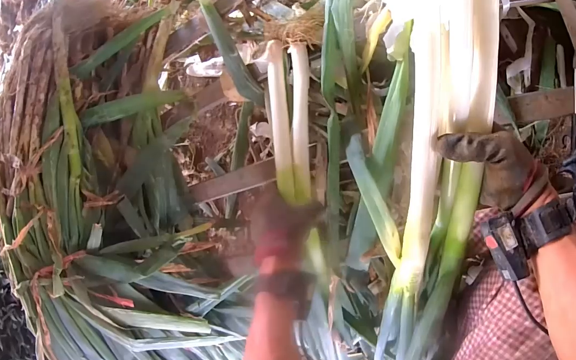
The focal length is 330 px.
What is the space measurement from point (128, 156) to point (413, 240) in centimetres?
49.0

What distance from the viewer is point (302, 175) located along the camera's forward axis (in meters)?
0.483

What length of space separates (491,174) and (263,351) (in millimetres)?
301

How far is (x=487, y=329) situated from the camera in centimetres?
30.6

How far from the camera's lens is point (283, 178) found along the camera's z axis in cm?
48.6

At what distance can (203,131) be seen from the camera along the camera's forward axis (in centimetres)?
97.3

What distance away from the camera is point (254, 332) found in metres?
0.351

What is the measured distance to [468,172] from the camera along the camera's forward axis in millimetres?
300

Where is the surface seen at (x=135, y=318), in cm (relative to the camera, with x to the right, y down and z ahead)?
(-25.4, 20.9, 46.2)

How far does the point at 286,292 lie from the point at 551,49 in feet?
2.400

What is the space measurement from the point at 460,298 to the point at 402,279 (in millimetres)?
169

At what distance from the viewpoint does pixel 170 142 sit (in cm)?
57.5

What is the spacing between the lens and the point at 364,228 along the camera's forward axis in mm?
467

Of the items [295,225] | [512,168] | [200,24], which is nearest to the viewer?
[512,168]

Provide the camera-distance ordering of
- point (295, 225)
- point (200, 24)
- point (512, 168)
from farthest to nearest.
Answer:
1. point (200, 24)
2. point (295, 225)
3. point (512, 168)

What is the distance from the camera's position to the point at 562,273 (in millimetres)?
216

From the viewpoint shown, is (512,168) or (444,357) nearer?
(512,168)

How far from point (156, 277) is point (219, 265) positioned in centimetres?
17.6

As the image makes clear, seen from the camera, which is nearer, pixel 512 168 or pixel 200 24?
pixel 512 168

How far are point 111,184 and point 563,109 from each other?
709mm

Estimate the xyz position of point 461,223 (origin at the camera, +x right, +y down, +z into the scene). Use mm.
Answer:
(189, 45, 326)

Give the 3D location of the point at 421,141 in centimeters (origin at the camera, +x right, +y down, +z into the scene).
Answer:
(12.1, -3.8, 28.9)
